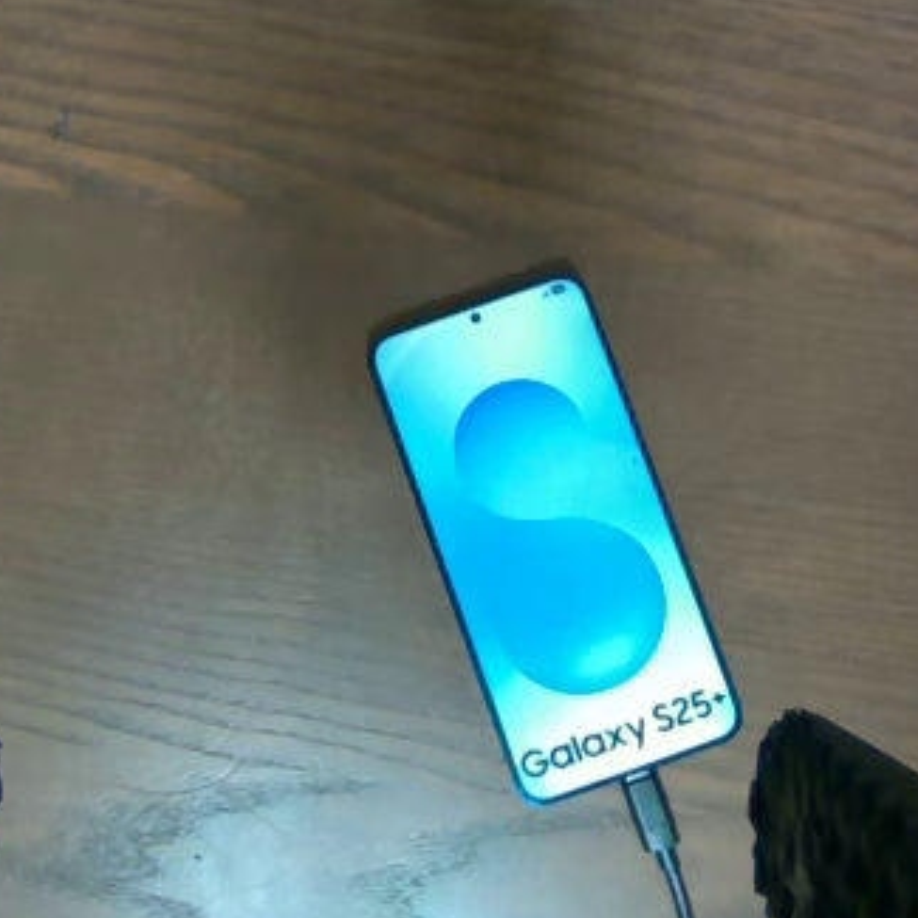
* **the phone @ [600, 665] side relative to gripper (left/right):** Right
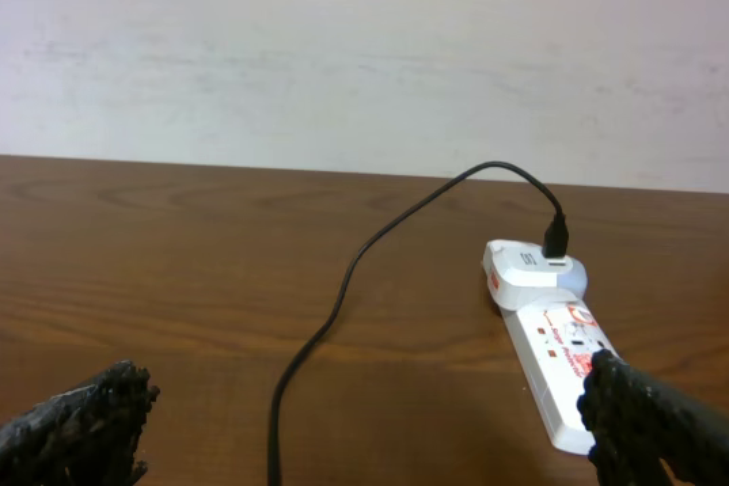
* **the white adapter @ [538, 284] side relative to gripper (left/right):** Right
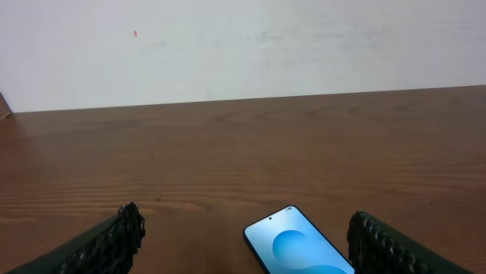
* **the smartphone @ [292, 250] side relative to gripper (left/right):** Right
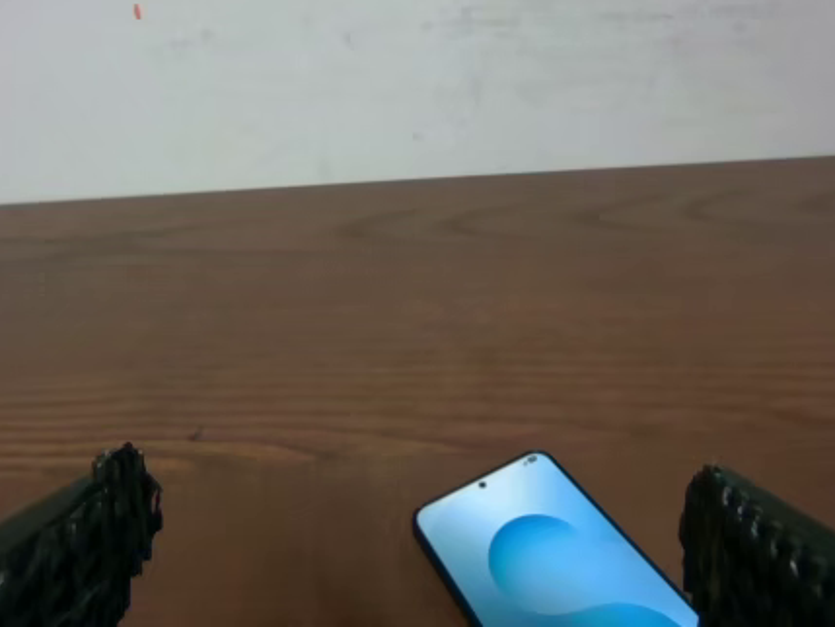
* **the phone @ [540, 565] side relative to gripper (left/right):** Right
